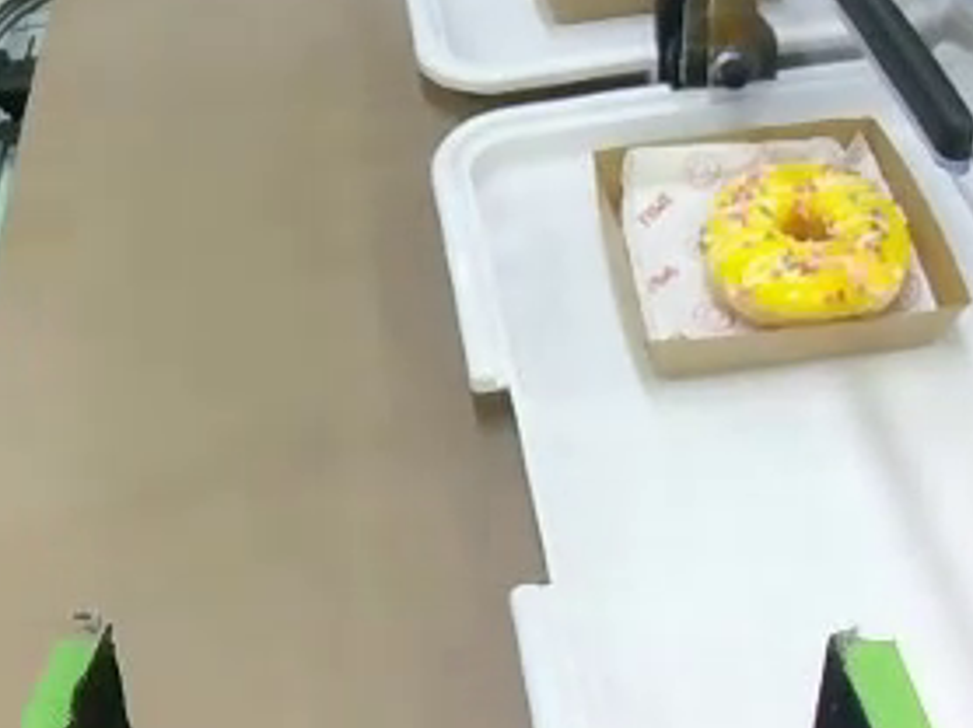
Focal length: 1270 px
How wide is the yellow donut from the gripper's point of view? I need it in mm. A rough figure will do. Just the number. 90
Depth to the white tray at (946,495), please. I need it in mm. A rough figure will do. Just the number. 466
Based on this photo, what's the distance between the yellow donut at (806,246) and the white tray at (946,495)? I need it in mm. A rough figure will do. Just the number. 125
